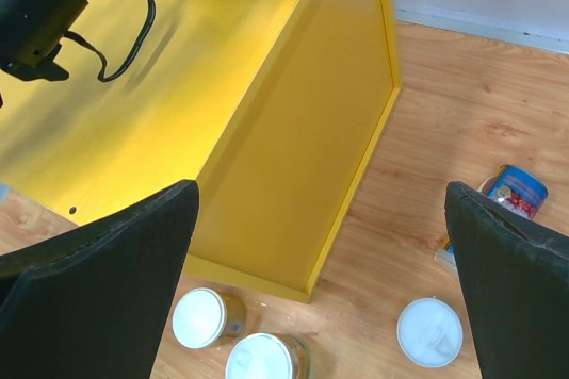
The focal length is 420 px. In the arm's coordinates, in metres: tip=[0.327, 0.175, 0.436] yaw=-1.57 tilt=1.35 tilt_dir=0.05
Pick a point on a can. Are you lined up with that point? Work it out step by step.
Can: at (515, 188)
Where the gripper would land, going straight down: (398, 306)
Gap right in the image: about 0.149 m
Gap up in the image: about 0.121 m
Image right, in the arm's axes = (cos(yaw), sin(yaw)) = (cos(-1.57), sin(-1.57)) = (0.001, -1.000)
Image up, in the arm's axes = (-sin(yaw), cos(yaw)) = (1.000, 0.001)
Move = gap right * image right + gap up * image up = 0.149 * (0.001, -1.000) + 0.121 * (1.000, 0.001) = (0.121, -0.149) m
Goal = tip + move = (0.327, 0.175) + (0.121, -0.149) = (0.448, 0.026) m
Distance to move = sqrt(0.121^2 + (-0.149)^2) = 0.192 m
Lined up (within 0.02 m)? 0.192 >= 0.02, so no
